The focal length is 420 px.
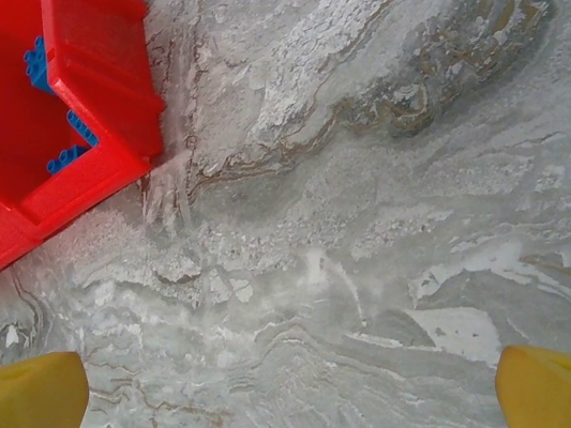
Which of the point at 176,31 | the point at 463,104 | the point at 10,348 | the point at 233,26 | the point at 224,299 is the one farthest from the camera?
the point at 10,348

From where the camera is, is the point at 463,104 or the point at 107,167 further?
the point at 107,167

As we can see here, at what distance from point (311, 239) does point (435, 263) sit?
6.1 cm

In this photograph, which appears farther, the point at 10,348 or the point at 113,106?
the point at 10,348

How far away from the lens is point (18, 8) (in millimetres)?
311

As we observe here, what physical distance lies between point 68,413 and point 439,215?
5.73 inches

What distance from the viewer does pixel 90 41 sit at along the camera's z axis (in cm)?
25.1

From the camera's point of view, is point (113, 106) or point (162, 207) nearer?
point (113, 106)

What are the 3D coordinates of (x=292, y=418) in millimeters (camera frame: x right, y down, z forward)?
(3, 96, 196)

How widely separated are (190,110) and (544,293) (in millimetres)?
220

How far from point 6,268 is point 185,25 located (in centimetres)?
27.5

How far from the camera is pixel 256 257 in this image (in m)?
0.22

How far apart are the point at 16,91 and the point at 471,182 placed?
334mm

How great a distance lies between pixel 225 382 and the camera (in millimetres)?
222

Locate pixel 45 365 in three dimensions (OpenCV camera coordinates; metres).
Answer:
(-0.048, 0.030, 0.082)

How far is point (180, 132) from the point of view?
27.4cm

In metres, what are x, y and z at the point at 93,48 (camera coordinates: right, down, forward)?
(-0.116, -0.100, 0.250)

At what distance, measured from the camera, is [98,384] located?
28.1 centimetres

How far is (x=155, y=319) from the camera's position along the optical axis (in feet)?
0.85

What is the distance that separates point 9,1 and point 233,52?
18.8cm

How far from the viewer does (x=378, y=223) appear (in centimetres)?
18.8

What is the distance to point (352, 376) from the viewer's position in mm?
184

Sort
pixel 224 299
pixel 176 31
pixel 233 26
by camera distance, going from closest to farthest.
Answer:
pixel 224 299 < pixel 233 26 < pixel 176 31
